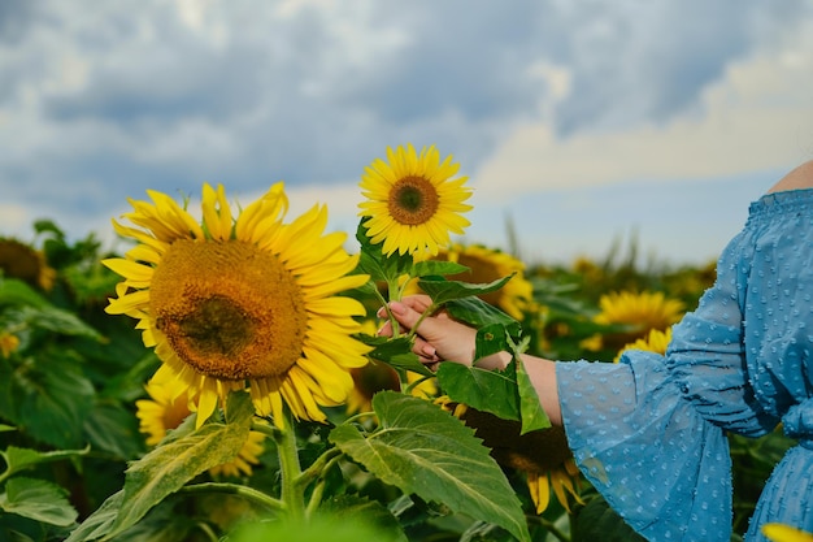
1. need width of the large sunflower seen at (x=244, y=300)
0.26 metres
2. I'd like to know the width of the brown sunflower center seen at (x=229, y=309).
0.15 metres
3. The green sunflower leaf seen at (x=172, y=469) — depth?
1.35 metres
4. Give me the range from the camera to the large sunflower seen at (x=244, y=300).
1.34 metres
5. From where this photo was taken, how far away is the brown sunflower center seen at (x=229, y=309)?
1.34 metres
